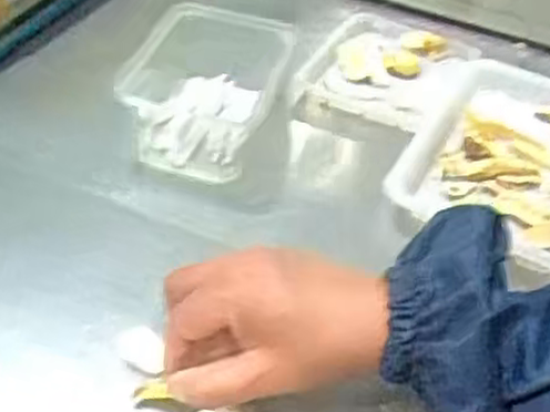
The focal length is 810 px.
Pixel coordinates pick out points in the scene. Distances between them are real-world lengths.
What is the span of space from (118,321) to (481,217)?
0.23 metres

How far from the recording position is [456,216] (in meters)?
0.45

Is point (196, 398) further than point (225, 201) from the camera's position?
No

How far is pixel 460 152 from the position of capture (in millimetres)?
682

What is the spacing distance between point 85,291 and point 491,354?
0.27 metres

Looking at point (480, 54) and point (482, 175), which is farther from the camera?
point (480, 54)

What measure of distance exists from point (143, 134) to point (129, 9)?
0.26 m

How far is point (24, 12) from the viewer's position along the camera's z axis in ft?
2.91

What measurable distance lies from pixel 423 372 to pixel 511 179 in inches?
11.99

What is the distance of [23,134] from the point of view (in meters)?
0.64

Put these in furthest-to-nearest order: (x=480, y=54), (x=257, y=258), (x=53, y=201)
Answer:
(x=480, y=54) → (x=53, y=201) → (x=257, y=258)

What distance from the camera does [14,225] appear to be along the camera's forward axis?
0.56 meters

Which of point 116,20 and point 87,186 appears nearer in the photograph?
point 87,186

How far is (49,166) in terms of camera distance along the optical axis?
0.60 metres

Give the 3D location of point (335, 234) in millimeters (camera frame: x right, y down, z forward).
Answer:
(46, 21, 619)

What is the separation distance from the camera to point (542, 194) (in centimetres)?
65.8

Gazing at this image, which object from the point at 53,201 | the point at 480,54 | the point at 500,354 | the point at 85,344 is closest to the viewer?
the point at 500,354

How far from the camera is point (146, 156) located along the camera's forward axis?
630 millimetres

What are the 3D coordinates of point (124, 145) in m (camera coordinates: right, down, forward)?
(-0.117, -0.047, 0.631)

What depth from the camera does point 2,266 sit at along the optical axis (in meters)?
0.53

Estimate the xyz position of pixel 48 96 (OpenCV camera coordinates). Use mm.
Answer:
(-191, -92, 678)

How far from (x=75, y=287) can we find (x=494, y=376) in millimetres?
274

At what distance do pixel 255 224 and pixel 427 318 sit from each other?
0.23 metres
